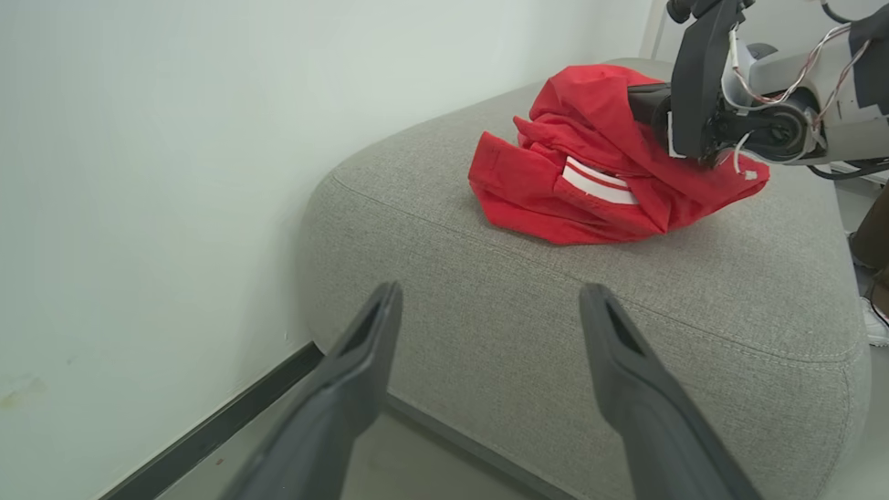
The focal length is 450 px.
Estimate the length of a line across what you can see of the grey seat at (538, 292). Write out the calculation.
Actual span ≈ 52.3 cm
Opposite edges: (302, 218), (869, 398)
Span in pixels = √((869 - 302)² + (398 - 218)²) = 595 px
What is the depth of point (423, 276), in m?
0.40
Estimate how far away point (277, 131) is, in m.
0.46
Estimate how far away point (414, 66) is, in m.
0.60
